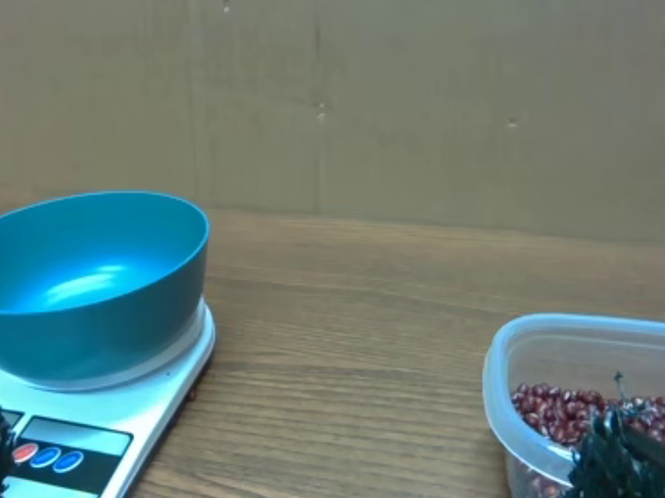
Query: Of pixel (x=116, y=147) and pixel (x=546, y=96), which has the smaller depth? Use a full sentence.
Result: Between pixel (x=116, y=147) and pixel (x=546, y=96), the one more in the foreground is pixel (x=546, y=96).
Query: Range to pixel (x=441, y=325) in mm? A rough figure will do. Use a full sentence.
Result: From the look of it, pixel (x=441, y=325) is 461 mm from the camera.
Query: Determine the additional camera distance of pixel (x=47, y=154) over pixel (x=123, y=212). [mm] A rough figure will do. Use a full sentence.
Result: Pixel (x=47, y=154) sits deeper in the scene than pixel (x=123, y=212), by 276 mm.
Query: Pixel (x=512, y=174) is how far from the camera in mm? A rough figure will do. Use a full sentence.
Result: The range from the camera to pixel (x=512, y=174) is 590 mm.
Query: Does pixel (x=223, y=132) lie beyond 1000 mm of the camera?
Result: nope
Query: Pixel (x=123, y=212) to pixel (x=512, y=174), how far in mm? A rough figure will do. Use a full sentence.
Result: The actual distance between pixel (x=123, y=212) and pixel (x=512, y=174) is close to 373 mm.
